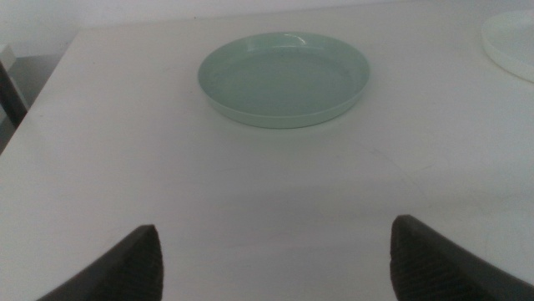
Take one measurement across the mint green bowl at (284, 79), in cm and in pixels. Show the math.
Actual size: about 18.3 cm
Edges: (198, 80), (367, 80)
Size in pixels = 367 - 198 = 169 px
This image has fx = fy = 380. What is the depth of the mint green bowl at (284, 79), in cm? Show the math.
Depth = focal length * actual size / size in pixels = 380 * 18.3 / 169 = 41.1 cm
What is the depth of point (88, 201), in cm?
30.2
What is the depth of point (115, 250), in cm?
9.7
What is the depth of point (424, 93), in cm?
39.6
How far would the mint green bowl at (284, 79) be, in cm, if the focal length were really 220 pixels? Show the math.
Depth = focal length * actual size / size in pixels = 220 * 18.3 / 169 = 23.8 cm
